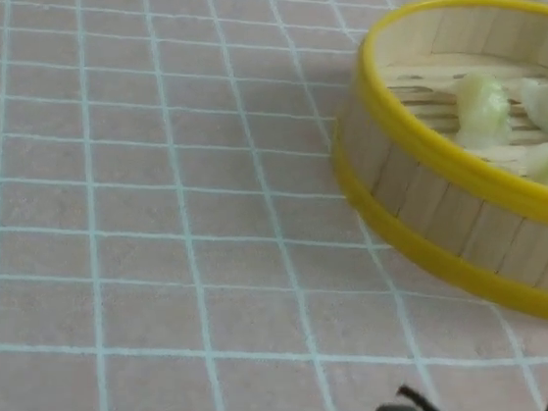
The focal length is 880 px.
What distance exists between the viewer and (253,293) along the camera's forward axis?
1.379ft

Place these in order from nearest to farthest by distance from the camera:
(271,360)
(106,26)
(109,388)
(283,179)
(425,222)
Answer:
(109,388) < (271,360) < (425,222) < (283,179) < (106,26)

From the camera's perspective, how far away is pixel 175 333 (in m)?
0.391

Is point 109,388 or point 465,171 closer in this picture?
point 109,388

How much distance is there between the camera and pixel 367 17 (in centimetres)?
69.0

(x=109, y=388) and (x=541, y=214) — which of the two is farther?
(x=541, y=214)

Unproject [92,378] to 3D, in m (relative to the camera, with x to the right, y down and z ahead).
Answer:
(-0.075, 0.072, 0.361)

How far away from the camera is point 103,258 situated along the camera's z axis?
419 millimetres

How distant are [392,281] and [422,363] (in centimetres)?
5.3

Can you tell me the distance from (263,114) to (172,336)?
7.97 inches

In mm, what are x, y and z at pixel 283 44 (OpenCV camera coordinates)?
(6, -112, 630)

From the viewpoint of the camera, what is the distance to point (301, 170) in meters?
0.513

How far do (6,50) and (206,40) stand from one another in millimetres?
139

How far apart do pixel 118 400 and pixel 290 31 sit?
365 mm

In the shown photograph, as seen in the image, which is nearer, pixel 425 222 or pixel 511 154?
pixel 425 222

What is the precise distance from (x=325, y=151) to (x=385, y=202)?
2.96 inches

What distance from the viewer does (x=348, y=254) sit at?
46.2cm

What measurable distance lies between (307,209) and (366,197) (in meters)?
0.031

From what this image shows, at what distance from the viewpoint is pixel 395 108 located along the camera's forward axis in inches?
18.01

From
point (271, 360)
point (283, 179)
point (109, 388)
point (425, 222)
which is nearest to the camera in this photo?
point (109, 388)

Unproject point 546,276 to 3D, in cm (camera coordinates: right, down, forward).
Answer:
(12.6, 3.4, 44.1)

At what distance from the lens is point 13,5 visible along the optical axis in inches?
23.51

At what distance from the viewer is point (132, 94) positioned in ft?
1.773
